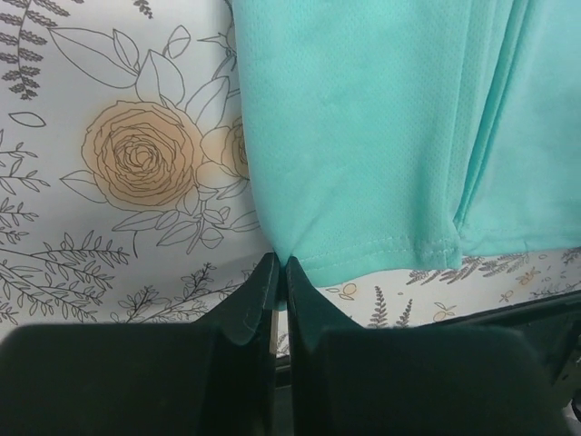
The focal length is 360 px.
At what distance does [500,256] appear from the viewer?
0.207m

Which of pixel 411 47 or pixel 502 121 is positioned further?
pixel 502 121

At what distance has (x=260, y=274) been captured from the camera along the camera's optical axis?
4.60 inches

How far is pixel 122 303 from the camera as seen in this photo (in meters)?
0.149

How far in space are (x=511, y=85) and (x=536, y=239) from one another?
0.315 feet

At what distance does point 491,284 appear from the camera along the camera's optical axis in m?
0.217

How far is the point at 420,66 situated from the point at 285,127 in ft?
0.191

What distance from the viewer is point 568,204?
7.71 inches

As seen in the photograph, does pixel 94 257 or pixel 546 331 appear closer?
pixel 94 257

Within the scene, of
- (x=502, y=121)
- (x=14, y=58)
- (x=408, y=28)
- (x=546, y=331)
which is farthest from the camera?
(x=546, y=331)

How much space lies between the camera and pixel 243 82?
119 millimetres

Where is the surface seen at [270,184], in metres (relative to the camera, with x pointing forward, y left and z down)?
(0.138, 0.005, -0.014)

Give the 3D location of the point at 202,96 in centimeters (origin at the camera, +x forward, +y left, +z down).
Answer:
(12.2, 2.8, -4.3)

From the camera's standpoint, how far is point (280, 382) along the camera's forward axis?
0.343ft

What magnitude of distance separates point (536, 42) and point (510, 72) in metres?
0.015

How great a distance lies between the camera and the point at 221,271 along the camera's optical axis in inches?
6.15

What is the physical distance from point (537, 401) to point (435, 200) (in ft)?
0.467
